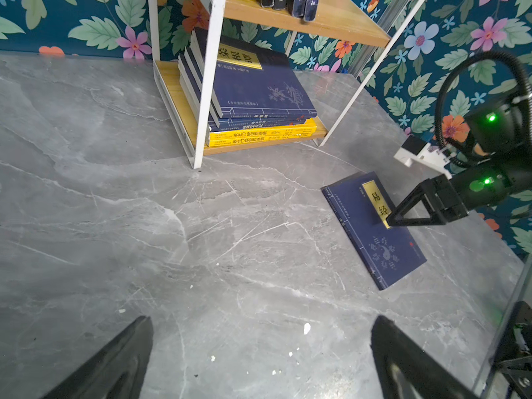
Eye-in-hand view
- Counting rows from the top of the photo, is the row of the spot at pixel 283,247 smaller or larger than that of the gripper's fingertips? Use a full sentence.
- The row number is smaller for the spot at pixel 283,247.
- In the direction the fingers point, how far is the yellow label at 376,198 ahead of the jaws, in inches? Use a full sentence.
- To be level with the yellow label at 376,198, the gripper must still advance 13.4 inches.
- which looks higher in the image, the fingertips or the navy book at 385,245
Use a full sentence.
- The navy book at 385,245 is higher in the image.
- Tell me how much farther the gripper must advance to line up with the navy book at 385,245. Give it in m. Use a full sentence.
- The along-axis distance from the fingertips to the navy book at 385,245 works out to 0.257 meters.
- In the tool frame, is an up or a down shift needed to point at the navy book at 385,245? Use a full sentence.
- To aim directly at the navy book at 385,245, the end effector must shift, in its own frame, down.
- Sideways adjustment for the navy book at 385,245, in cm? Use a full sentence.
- The left-right offset of the navy book at 385,245 with respect to the end effector is 22.2 centimeters right.
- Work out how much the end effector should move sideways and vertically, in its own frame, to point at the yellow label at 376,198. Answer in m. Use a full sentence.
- The sideways and vertical offset from the gripper's axis to the yellow label at 376,198 is 0.234 meters right and 0.109 meters down.
